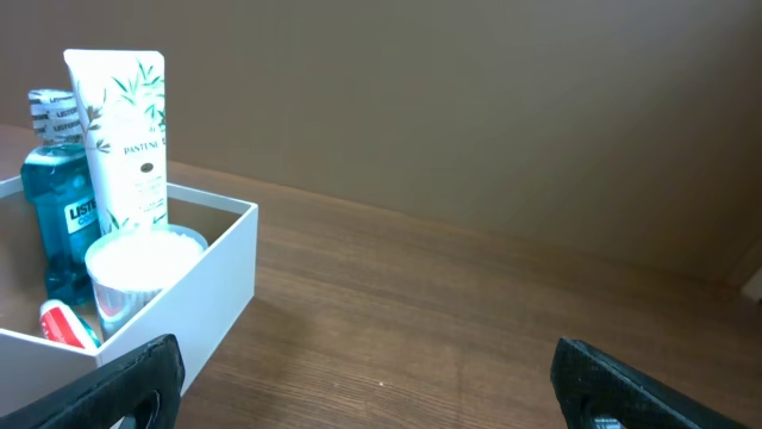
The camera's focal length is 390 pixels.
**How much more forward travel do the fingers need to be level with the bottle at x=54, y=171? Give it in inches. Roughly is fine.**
Around 7 inches.

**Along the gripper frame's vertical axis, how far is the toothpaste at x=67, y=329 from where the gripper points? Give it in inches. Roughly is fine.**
5 inches down.

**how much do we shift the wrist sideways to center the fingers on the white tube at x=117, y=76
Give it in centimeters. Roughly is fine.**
18 centimeters left.

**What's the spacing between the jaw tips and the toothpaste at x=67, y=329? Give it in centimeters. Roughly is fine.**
Around 29 centimeters.

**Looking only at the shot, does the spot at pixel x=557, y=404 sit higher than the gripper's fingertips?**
No.

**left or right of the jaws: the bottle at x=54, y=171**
Left.

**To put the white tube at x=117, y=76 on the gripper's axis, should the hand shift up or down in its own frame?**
Up.

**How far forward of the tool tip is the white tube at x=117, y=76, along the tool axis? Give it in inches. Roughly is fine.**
Around 8 inches.

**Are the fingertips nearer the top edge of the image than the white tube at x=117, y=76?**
No.

